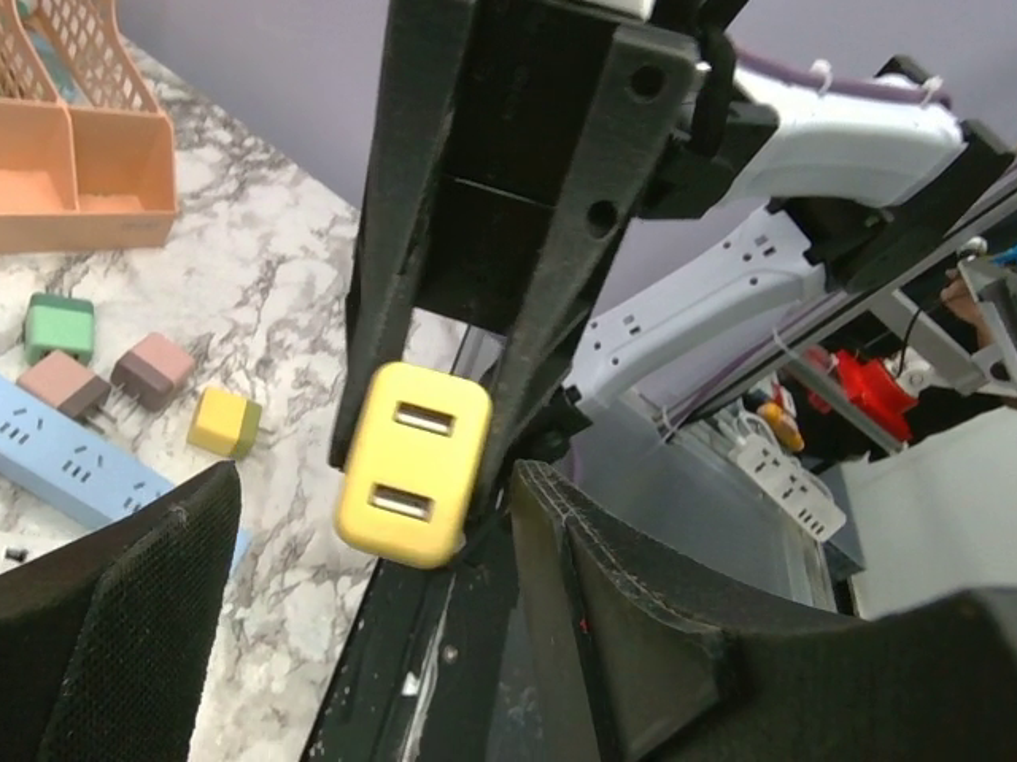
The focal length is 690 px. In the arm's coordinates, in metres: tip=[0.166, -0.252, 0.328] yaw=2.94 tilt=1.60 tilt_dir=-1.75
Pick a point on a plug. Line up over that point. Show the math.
Plug: at (412, 464)
Where the gripper would land: (374, 475)
Error right in the image ≈ 0.004 m
Error up in the image ≈ -0.002 m
Image right, in the arm's axes = (cos(yaw), sin(yaw)) = (cos(2.94), sin(2.94)) = (-0.980, 0.200)
Image up, in the arm's axes = (-sin(yaw), cos(yaw)) = (-0.200, -0.980)
Move = error right × image right + error up × image up = 0.004 × (-0.980, 0.200) + (-0.002) × (-0.200, -0.980) = (-0.004, 0.003) m
New position = tip + move = (0.166, -0.252) + (-0.004, 0.003) = (0.162, -0.249) m
Length of the move = √((-0.004)² + 0.003²) = 0.005 m
Lined up before the move (within 0.02 m)? 0.005 < 0.02, so yes
